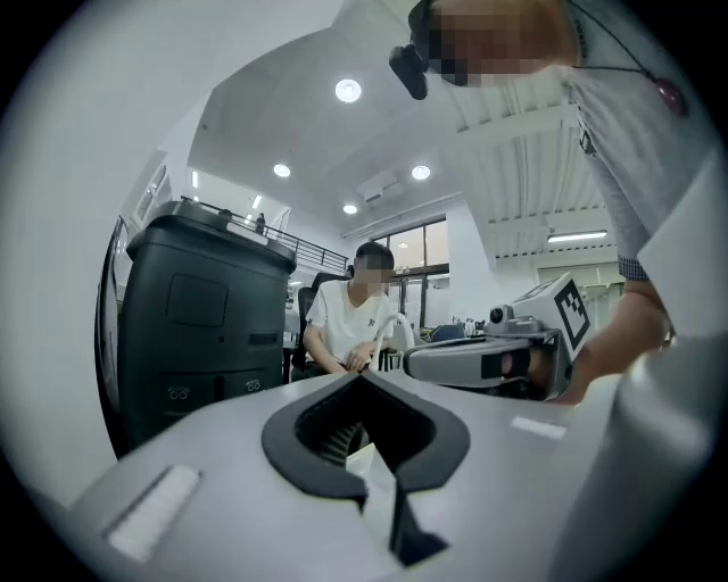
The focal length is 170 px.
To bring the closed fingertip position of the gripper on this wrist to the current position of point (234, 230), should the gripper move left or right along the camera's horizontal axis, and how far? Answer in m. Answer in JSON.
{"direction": "left", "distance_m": 0.339}

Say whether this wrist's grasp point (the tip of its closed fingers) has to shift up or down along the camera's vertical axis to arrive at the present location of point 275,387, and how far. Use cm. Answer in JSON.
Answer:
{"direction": "down", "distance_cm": 30.9}

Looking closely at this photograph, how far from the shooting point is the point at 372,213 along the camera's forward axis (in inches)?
238.68

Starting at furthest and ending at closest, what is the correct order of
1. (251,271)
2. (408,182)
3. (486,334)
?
(408,182)
(251,271)
(486,334)

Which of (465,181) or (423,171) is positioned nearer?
(465,181)

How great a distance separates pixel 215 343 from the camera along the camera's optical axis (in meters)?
0.380

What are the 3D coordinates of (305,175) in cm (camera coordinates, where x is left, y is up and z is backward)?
(164.5, 343.5, -446.8)

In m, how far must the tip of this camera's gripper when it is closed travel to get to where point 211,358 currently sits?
0.507

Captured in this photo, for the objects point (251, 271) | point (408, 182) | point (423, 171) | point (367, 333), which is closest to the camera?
point (251, 271)

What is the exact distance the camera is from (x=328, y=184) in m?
4.867

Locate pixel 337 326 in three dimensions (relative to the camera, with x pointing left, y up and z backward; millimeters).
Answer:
(114, -182, -832)

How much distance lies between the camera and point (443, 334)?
2050mm

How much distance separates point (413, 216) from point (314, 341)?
589.8 cm

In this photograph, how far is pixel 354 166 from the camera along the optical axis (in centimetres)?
415.4

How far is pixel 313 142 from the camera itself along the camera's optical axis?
337.4 centimetres

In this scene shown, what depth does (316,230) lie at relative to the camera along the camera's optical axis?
20.928 feet

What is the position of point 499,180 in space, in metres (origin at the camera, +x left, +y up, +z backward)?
(-1.739, 1.374, -1.575)

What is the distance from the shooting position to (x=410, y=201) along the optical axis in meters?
5.171

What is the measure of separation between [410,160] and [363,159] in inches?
48.01

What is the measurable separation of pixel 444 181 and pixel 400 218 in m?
1.995

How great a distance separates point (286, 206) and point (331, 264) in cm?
281.6

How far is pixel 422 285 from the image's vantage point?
5.420 metres

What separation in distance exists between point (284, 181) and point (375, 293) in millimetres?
5647

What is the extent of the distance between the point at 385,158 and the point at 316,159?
182.0 centimetres

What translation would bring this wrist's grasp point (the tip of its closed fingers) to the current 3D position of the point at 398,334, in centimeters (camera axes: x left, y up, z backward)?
(-31.6, -32.7, -130.0)

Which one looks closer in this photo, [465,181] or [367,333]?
[367,333]
